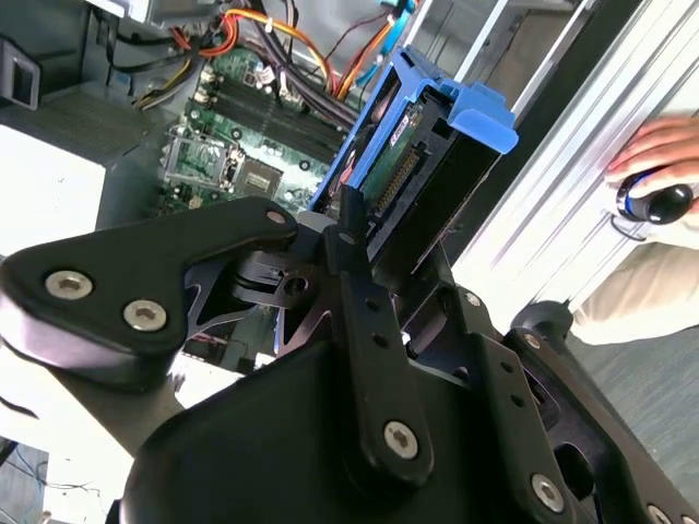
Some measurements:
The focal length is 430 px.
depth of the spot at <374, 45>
About 13.4 in from the camera.

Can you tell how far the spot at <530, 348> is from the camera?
4.5 in from the camera.

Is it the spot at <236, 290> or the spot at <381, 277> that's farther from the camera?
The spot at <381, 277> is deeper.

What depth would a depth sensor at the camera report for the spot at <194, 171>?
Looks like 17.9 in.

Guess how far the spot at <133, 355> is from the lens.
2.5 in, roughly.

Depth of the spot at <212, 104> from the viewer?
It's 16.2 in away.

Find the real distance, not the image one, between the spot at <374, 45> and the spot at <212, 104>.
About 6.6 in, straight-line.

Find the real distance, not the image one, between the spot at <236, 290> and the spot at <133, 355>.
approx 1.7 in

